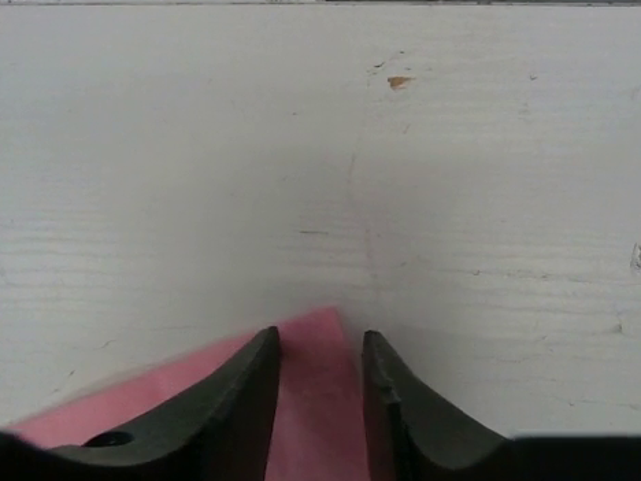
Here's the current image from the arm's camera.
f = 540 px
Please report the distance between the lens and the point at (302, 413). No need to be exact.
15cm.
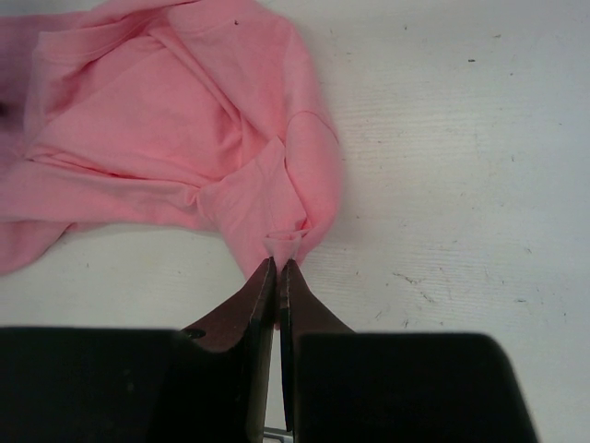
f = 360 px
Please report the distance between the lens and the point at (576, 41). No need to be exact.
23cm.
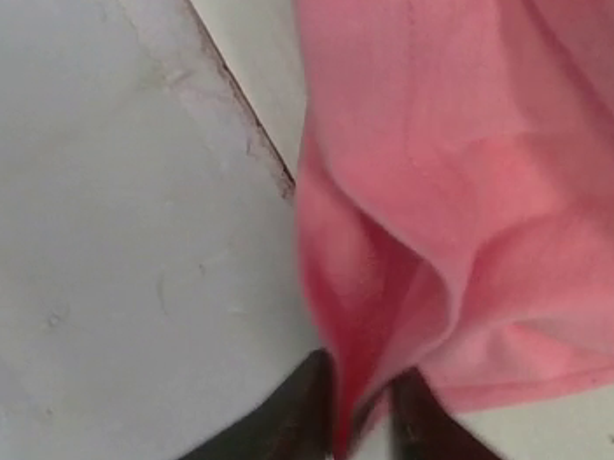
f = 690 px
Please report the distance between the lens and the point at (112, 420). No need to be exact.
18cm.
